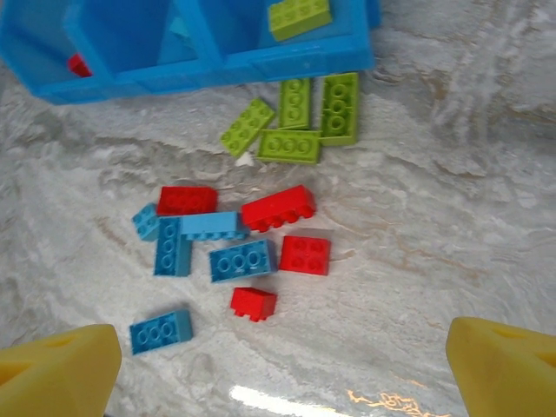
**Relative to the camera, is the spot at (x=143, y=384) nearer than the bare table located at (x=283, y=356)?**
No

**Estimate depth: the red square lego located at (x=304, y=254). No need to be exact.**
Approximately 30 centimeters

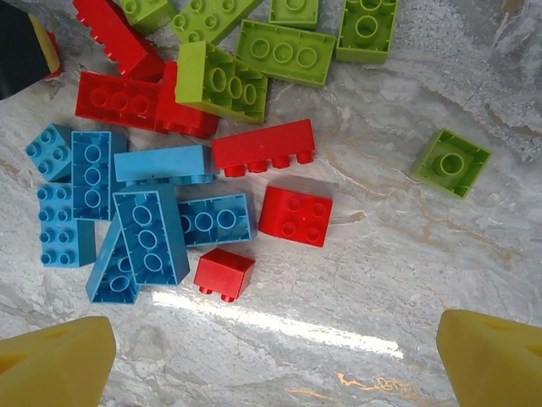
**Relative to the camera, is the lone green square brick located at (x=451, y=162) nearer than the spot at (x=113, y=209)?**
Yes

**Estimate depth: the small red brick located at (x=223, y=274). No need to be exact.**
Approximately 21 centimeters

